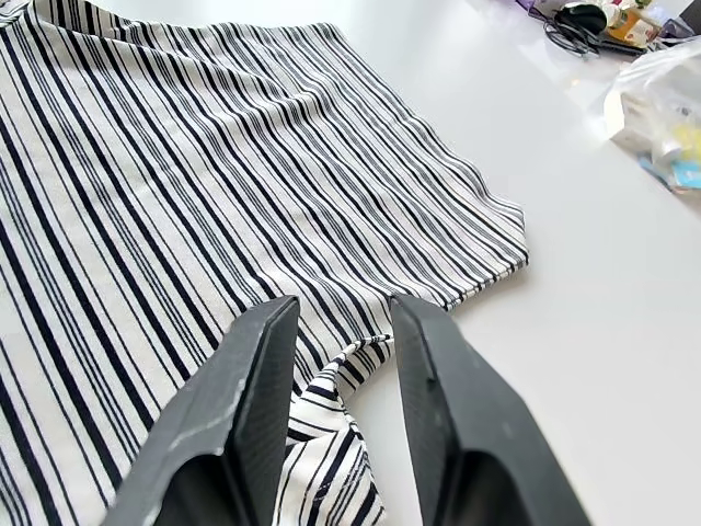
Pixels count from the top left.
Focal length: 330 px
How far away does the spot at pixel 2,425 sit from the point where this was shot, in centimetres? 13 centimetres
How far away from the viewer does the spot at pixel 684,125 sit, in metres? 0.42 metres
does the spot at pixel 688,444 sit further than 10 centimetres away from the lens yes
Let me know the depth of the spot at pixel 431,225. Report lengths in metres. 0.26 metres
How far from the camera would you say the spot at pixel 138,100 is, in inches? 9 inches
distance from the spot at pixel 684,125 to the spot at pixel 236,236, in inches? 23 inches
